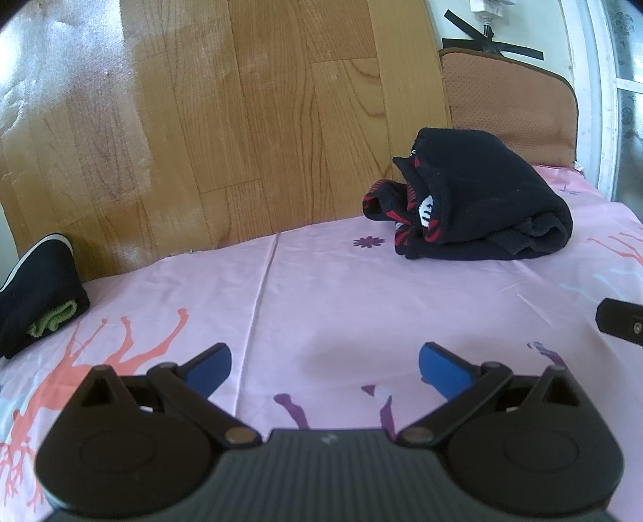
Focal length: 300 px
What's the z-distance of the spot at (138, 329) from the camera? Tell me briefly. The estimated depth of the spot at (138, 329) from the camera is 243 millimetres.
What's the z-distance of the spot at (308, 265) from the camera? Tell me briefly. The estimated depth of the spot at (308, 265) from the camera is 307 millimetres.
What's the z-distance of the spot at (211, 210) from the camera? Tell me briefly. The estimated depth of the spot at (211, 210) from the camera is 381 millimetres.
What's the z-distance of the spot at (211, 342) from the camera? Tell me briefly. The estimated depth of the spot at (211, 342) from the camera is 217 millimetres.
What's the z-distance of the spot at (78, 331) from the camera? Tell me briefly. The estimated depth of the spot at (78, 331) from the camera is 246 millimetres.
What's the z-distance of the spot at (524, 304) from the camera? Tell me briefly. The estimated depth of the spot at (524, 304) from the camera is 199 millimetres.
